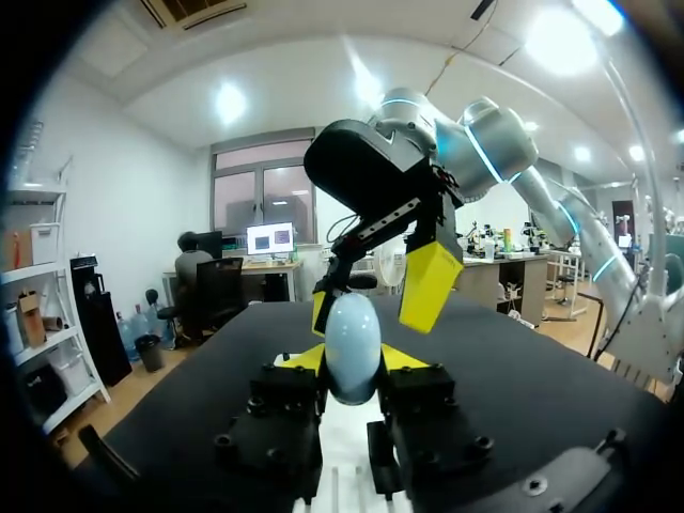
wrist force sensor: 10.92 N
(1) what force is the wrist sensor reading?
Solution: the wrist sensor reads 10.92 N.
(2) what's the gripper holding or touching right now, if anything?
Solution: a pale blue egg-shaped object
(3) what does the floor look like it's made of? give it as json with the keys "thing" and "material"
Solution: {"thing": "floor", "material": "wood or wood-look flooring"}
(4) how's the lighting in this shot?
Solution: the room is brightly lit, with some ceiling lights blown out to white.
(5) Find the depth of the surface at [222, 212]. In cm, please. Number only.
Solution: 279.4
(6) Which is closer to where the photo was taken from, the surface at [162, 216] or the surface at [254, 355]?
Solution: surface at [254, 355]
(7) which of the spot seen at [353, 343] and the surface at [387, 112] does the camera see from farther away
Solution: surface at [387, 112]
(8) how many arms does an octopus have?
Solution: an octopus has eight arms.
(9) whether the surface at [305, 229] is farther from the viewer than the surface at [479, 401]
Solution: yes
